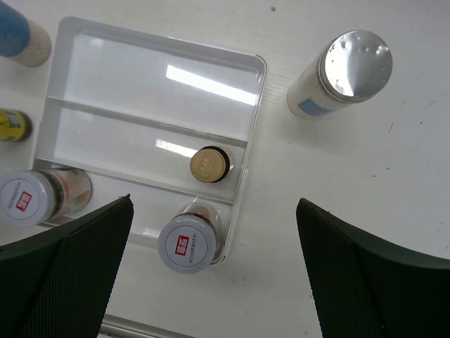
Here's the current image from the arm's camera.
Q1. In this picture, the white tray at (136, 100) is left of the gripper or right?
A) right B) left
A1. B) left

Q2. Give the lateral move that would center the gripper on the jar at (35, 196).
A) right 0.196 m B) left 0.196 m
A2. B) left 0.196 m

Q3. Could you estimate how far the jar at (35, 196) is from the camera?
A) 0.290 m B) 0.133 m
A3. A) 0.290 m

